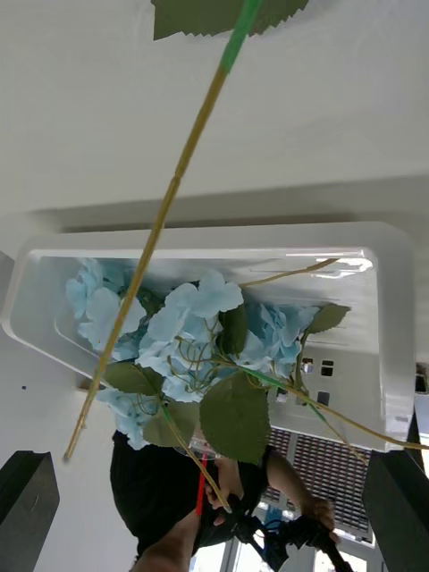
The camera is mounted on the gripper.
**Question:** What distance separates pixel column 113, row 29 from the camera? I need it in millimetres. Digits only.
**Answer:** 179

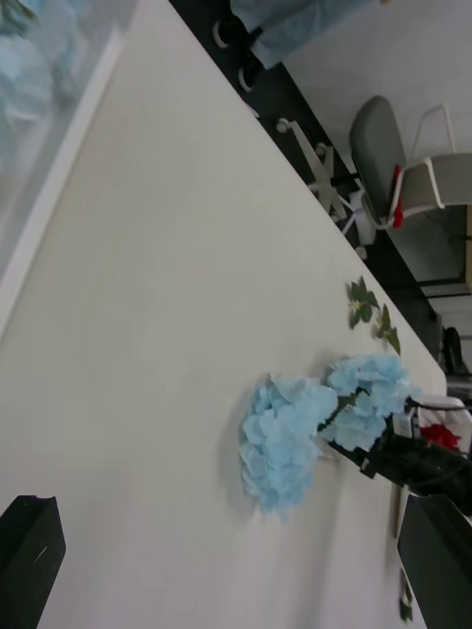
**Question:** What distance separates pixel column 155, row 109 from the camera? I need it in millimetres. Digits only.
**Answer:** 404

